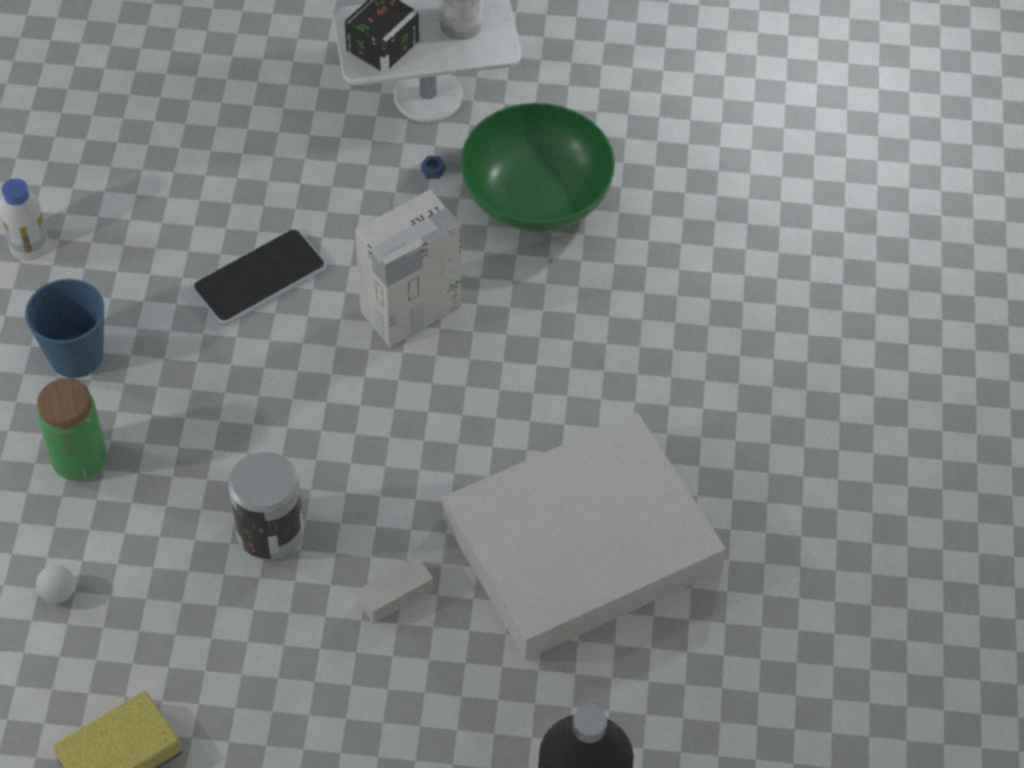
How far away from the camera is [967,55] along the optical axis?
2898 mm

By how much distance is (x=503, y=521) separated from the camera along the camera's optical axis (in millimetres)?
2453

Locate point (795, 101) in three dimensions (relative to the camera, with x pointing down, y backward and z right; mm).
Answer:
(-354, -2851, 355)

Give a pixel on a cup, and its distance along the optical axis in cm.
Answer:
(68, 325), 261.8 cm

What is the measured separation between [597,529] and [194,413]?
19.13 inches

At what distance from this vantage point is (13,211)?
8.612ft

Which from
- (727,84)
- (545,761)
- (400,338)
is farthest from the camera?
(727,84)

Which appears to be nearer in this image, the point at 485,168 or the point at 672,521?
the point at 672,521

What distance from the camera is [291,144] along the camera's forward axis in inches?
110.19

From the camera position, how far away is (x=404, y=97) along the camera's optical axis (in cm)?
283.3

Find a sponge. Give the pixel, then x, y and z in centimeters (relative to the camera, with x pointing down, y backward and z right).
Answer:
(122, 739), at (36.3, -232.0, -39.7)

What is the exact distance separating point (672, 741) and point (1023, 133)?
0.950 metres

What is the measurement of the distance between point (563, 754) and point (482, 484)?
479 mm

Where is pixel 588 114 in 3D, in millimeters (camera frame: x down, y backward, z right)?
(-336, -2833, 95)

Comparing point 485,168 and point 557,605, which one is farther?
point 485,168

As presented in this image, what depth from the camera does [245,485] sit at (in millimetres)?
2398

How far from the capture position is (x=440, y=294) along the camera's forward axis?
2.616 metres

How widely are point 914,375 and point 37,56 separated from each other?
1.164 meters

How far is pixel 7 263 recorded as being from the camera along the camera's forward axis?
269.1 centimetres
